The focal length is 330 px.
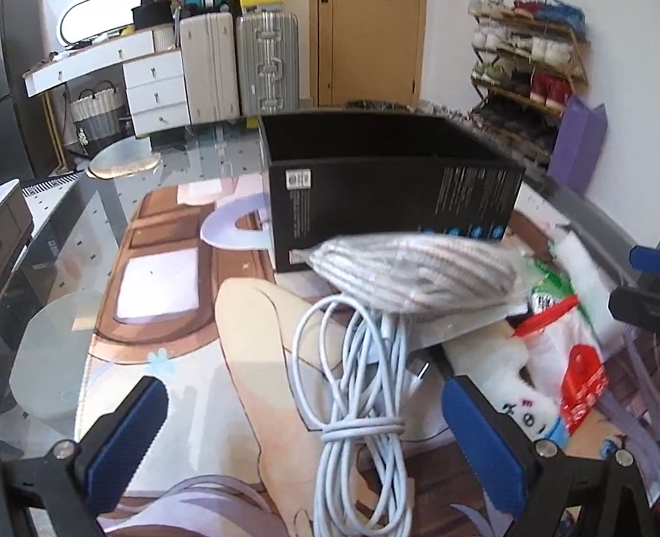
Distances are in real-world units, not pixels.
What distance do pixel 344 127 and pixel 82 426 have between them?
0.275 metres

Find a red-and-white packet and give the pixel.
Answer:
[580, 382]

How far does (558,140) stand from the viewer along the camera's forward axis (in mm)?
1142

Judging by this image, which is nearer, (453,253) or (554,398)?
(453,253)

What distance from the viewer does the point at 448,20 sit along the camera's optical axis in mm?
1785

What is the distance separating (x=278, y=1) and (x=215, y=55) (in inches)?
19.97

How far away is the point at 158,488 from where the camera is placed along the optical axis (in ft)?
0.330

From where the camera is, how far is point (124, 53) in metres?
1.231

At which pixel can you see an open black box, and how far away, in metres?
[388,194], 0.187 metres

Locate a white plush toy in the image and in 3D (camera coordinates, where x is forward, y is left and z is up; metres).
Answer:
(515, 387), at (0.120, -0.082, -0.050)

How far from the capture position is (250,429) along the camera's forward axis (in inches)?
5.08

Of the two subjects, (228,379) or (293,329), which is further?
(293,329)

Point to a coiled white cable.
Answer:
(361,441)

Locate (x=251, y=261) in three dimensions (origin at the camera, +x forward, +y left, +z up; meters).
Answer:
(0.216, 0.053, 0.005)

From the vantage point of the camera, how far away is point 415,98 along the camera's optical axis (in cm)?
246.3

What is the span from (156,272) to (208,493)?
0.152 m

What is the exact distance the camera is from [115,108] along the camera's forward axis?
1.459m

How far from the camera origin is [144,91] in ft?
4.704

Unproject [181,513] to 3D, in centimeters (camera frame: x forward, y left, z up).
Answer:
(9.4, 5.8, -9.8)

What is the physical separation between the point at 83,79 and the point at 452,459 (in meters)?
2.429

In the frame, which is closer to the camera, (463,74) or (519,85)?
(519,85)
